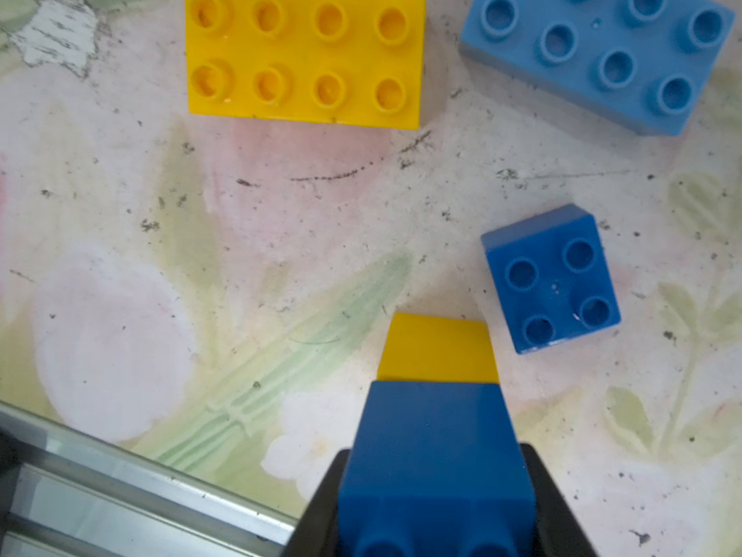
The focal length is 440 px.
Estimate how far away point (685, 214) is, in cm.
13.8
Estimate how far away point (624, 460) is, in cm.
15.4
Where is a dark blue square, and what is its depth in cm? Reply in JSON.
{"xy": [553, 279], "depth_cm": 12.4}
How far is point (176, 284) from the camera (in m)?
0.149
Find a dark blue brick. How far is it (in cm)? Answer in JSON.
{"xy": [436, 442], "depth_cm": 8.2}
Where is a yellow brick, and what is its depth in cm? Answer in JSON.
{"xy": [438, 351], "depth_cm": 12.2}
